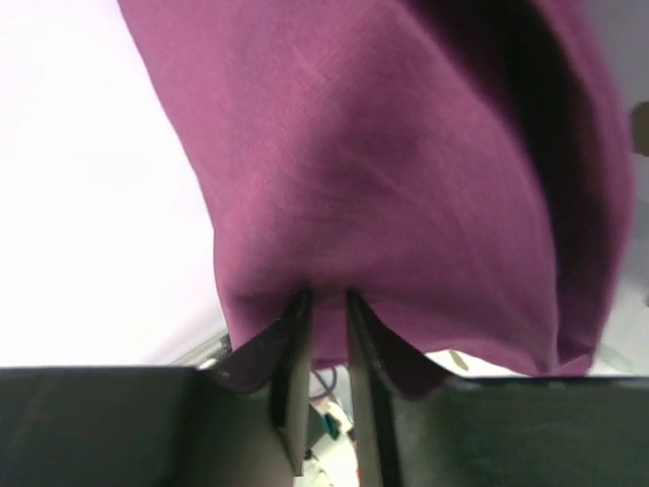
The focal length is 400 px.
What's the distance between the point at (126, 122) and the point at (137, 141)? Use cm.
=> 3 centimeters
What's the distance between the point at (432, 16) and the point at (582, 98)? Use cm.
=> 4 centimeters
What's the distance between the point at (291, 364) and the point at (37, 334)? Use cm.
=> 78 centimeters
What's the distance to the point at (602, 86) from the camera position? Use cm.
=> 8 centimeters
